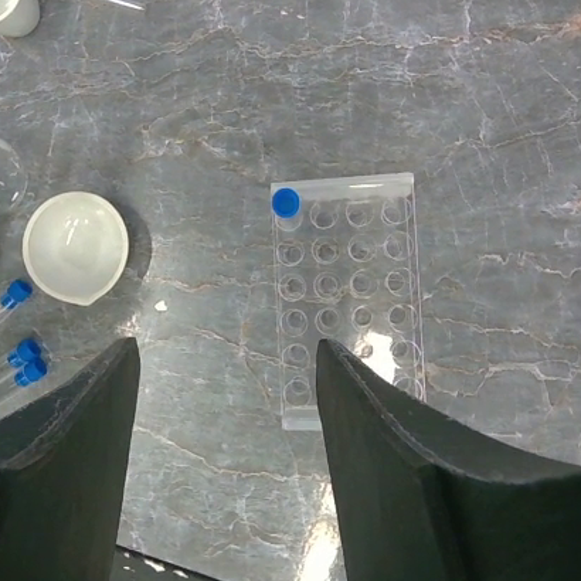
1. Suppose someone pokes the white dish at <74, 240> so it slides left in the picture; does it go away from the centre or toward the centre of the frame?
away from the centre
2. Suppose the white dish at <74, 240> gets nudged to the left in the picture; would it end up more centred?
no
